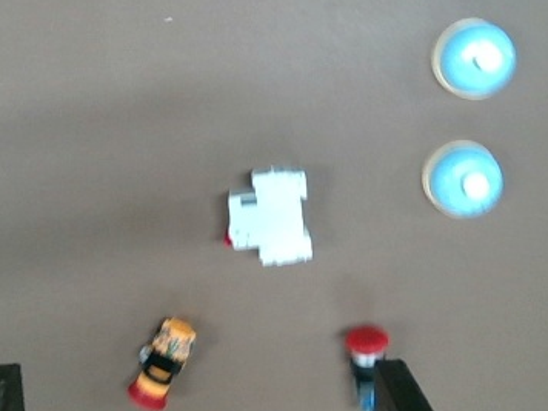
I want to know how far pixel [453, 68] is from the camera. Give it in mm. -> Approx. 494 mm.
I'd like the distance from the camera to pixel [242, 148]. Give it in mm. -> Approx. 524 mm.
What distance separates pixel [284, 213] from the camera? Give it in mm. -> Approx. 504 mm.
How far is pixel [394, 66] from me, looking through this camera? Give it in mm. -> Approx. 516 mm.
